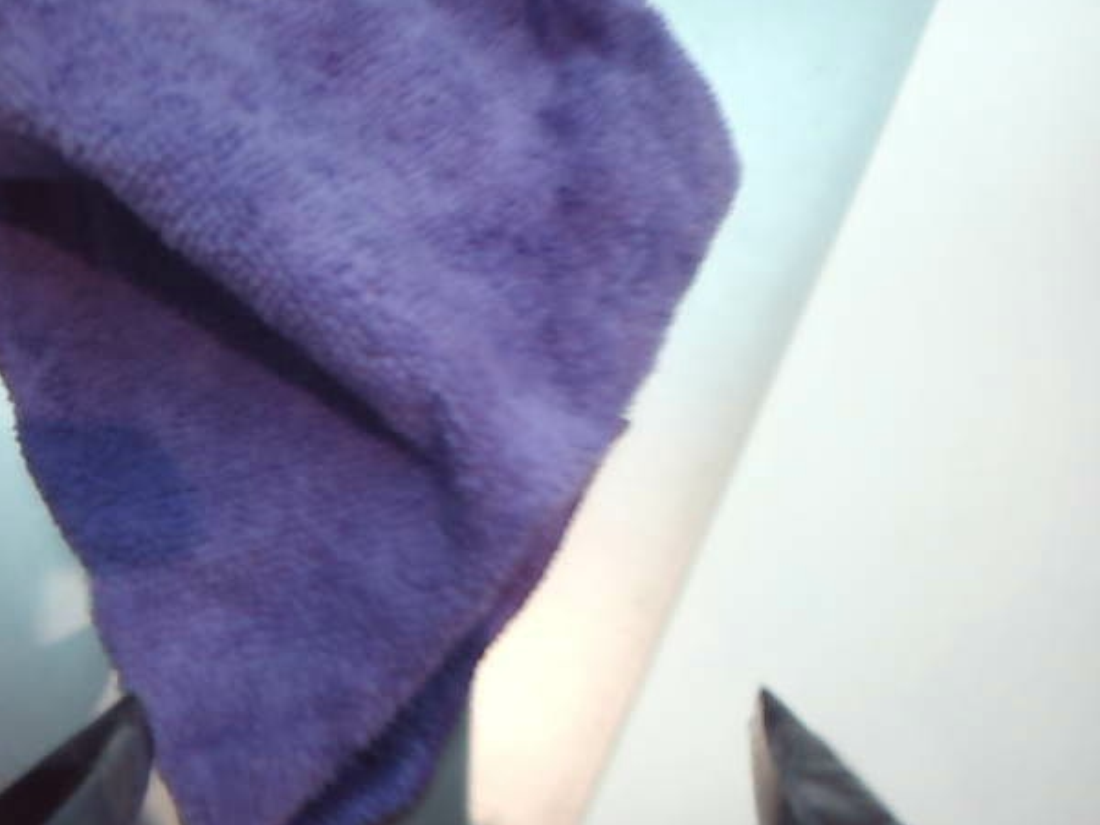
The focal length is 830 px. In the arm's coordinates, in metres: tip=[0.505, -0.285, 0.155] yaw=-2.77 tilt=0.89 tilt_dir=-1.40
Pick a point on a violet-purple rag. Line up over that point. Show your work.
Violet-purple rag: pixel (332, 233)
Spot straight below the gripper: (397, 715)
Gap right in the image ≈ -0.020 m
Gap up in the image ≈ 0.071 m
Image right, in the arm's axes = (cos(yaw), sin(yaw)) = (cos(-2.77), sin(-2.77)) = (-0.932, -0.363)
Image up, in the arm's axes = (-sin(yaw), cos(yaw)) = (0.363, -0.932)
Move = gap right · image right + gap up · image up = -0.020 · (-0.932, -0.363) + 0.071 · (0.363, -0.932) = (0.044, -0.059) m
Target = tip + move = (0.505, -0.285) + (0.044, -0.059) = (0.549, -0.344) m
Length of the move = √(0.044² + (-0.059)²) = 0.074 m
Already lined up (within 0.02 m)? 0.074 ≥ 0.02, so no
